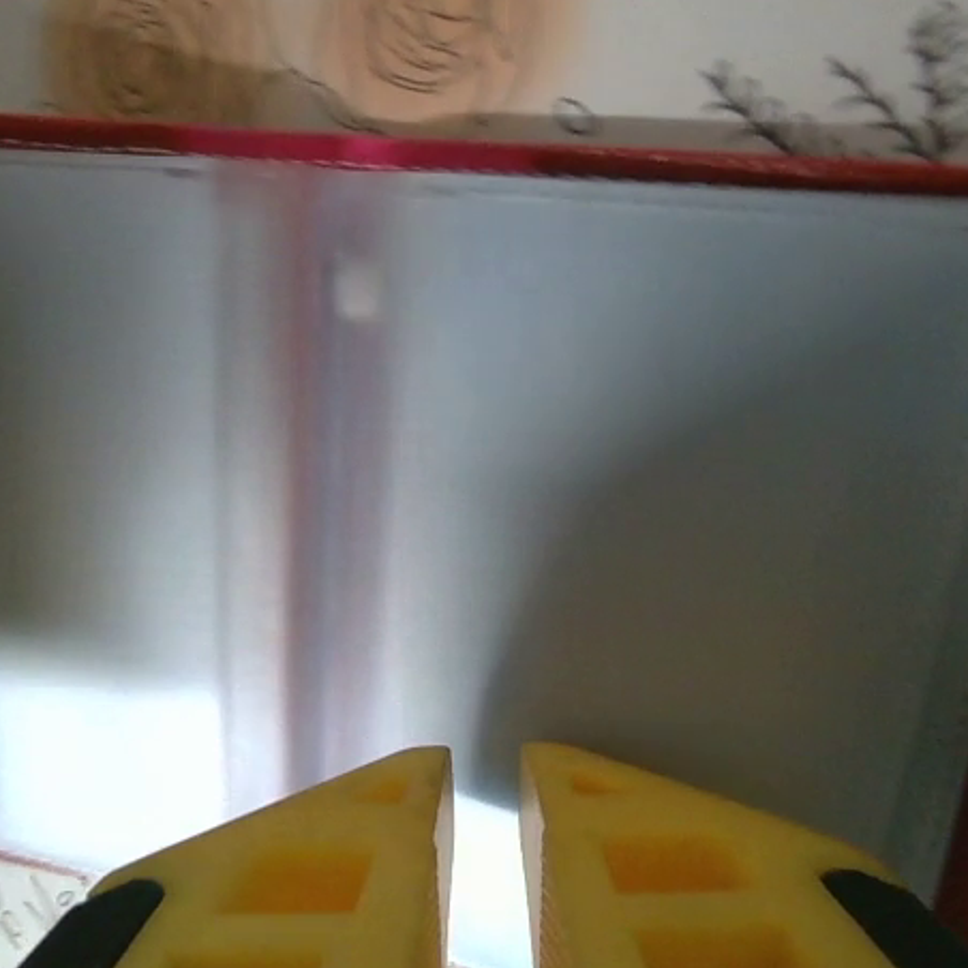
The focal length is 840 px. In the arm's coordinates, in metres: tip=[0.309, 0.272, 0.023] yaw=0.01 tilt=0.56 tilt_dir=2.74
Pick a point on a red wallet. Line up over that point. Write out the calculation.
Red wallet: at (853, 238)
Going straight down, the gripper lands at: (503, 766)
Offset right in the image ≈ 0.033 m
Offset up in the image ≈ 0.058 m
Image right, in the arm's axes = (cos(yaw), sin(yaw)) = (cos(0.01), sin(0.01)) = (1.000, 0.010)
Image up, in the arm's axes = (-sin(yaw), cos(yaw)) = (-0.010, 1.000)
Move = offset right × image right + offset up × image up = 0.033 × (1.000, 0.010) + 0.058 × (-0.010, 1.000) = (0.032, 0.058) m
Goal = tip + move = (0.309, 0.272) + (0.032, 0.058) = (0.341, 0.330) m
Length of the move = √(0.032² + 0.058²) = 0.066 m
Lined up before the move (within 0.02 m)? 0.066 ≥ 0.02, so no
